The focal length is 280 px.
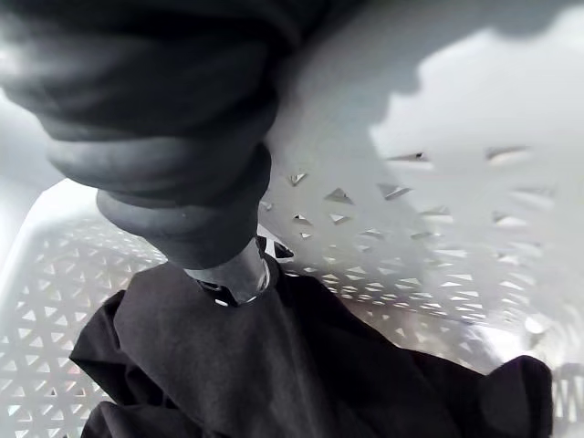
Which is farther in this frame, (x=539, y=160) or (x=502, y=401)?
(x=502, y=401)

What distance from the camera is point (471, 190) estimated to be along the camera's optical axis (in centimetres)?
6.3

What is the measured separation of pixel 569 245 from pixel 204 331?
125 mm

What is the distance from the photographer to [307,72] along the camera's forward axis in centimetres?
4.7

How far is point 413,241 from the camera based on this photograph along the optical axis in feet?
0.303

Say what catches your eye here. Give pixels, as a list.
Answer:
- black cloth [301,375]

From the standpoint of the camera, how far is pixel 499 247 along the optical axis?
0.081 metres

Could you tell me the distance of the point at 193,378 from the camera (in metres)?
0.114

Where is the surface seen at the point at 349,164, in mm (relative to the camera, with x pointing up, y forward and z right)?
(16, 68, 16)

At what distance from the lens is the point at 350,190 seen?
0.077 metres

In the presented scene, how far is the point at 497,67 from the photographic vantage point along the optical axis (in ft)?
0.129

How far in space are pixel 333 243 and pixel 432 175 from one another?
5.4 centimetres

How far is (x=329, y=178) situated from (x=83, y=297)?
191mm

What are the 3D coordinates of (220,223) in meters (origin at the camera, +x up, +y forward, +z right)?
(0.002, 0.068, -0.016)

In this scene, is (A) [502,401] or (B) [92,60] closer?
(B) [92,60]

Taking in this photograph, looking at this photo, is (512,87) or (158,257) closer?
(512,87)

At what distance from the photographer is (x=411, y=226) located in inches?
3.35
